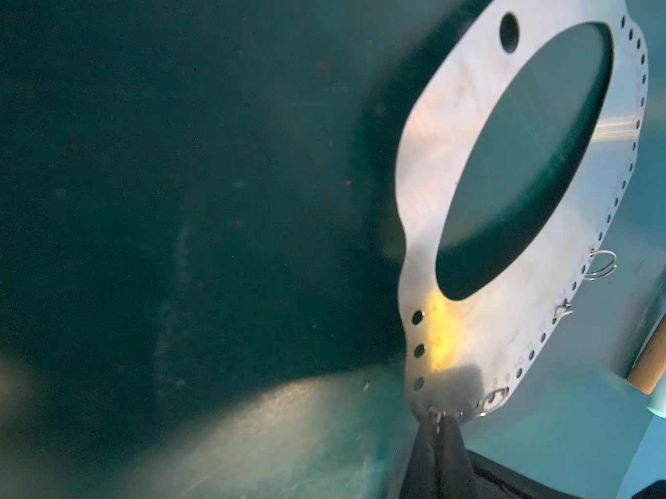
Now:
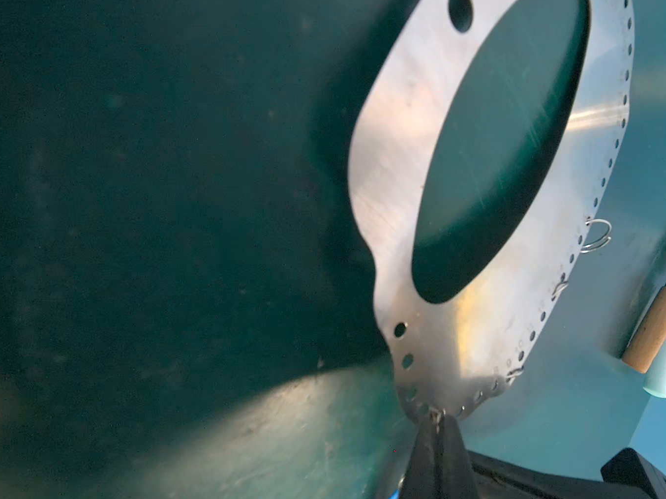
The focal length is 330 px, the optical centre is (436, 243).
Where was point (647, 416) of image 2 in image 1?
[649, 436]
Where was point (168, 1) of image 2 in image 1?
[285, 107]
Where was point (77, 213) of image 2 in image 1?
[204, 270]
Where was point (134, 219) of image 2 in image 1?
[242, 272]
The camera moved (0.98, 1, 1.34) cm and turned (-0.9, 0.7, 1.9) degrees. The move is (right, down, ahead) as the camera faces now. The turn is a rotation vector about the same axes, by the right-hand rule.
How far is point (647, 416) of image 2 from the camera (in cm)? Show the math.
Match in image 1: (649, 436)
Lens distortion: small, but non-square pixels can throw off triangulation
Estimated depth ~ 55.1 cm
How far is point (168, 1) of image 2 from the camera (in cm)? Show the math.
Match in image 1: (285, 107)
Lens distortion: small, but non-square pixels can throw off triangulation
Estimated depth ~ 5.2 cm
